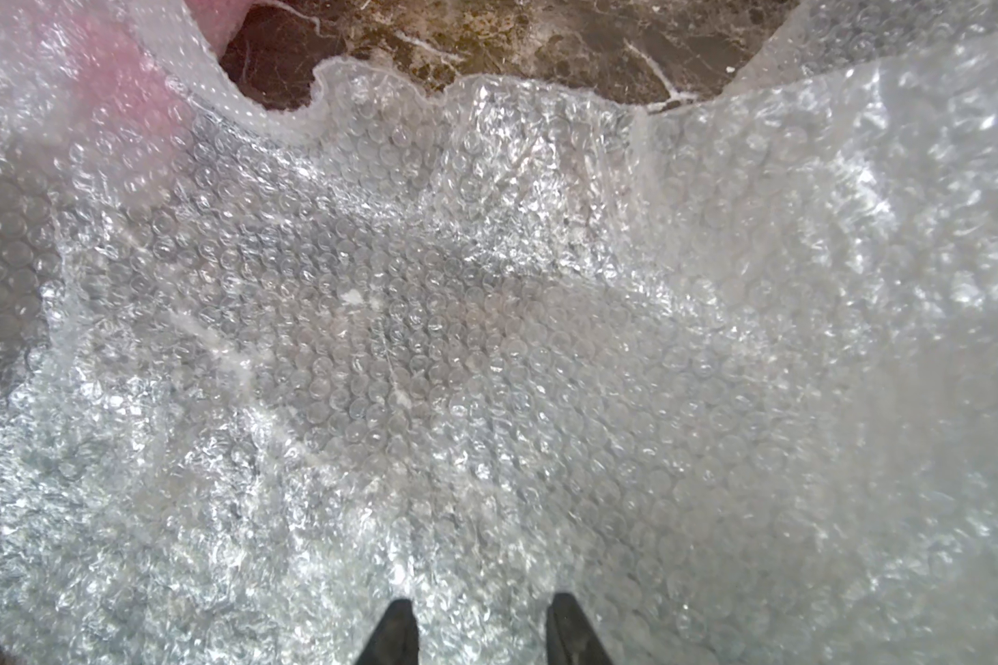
How far are the pincers' tips from the bubble wrap sheet at pixel (713, 366) (centimetres)? approx. 12.6 cm
